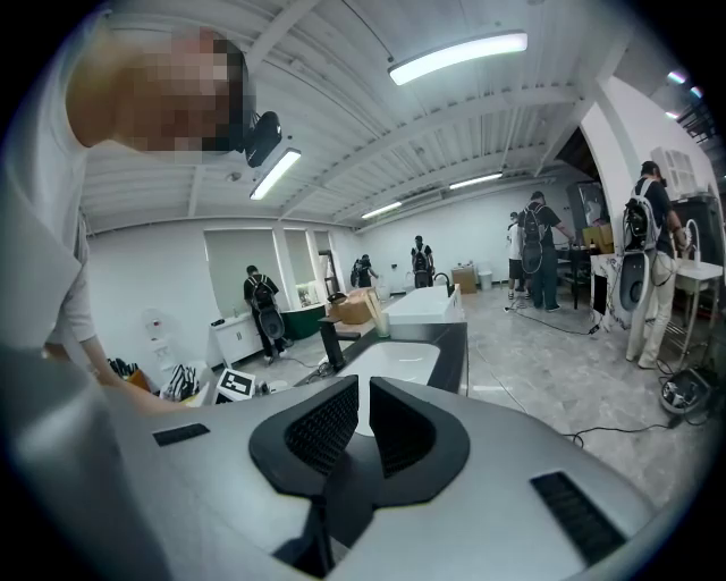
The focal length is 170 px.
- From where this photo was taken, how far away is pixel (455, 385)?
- roughly 0.38 m
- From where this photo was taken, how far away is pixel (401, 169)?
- roughly 2.89 m
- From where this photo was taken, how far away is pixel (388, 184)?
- roughly 3.45 m
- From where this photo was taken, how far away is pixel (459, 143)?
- roughly 2.11 m
